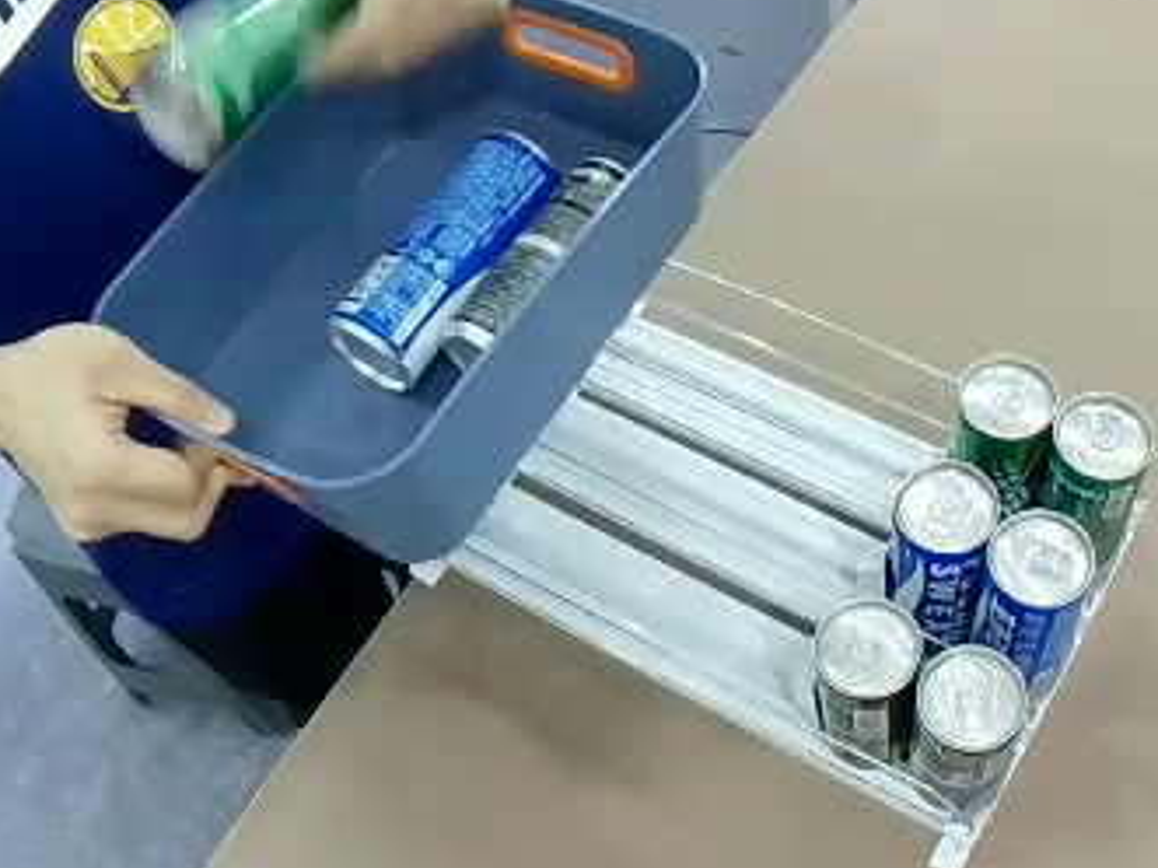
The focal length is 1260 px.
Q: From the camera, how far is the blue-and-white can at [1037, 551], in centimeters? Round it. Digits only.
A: 58
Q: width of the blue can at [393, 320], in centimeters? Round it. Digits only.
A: 4
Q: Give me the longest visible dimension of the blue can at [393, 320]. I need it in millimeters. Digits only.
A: 146
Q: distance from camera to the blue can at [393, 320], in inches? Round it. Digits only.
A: 23
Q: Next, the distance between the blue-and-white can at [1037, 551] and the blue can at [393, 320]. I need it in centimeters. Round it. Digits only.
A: 32
